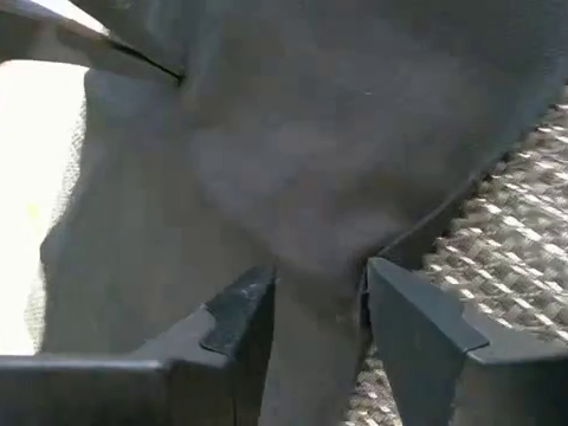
how much further forward from fingertips to the napkin @ (x=316, y=278)
Measure in cm.
About 1.9 cm
How far should the hand move laterally to line up with the placemat @ (x=560, y=237) (cm)?
5.1 cm to the right
In the gripper's frame of reference, is the placemat @ (x=560, y=237) up or down from the jaws' axis, and how much (cm)?
1.9 cm up
What is the depth value of the placemat @ (x=560, y=237) (cm)?
About 8.9 cm
Compute the lateral displacement of the napkin @ (x=316, y=278) from the center of the fingertips. Measure in cm.
0.4 cm to the left
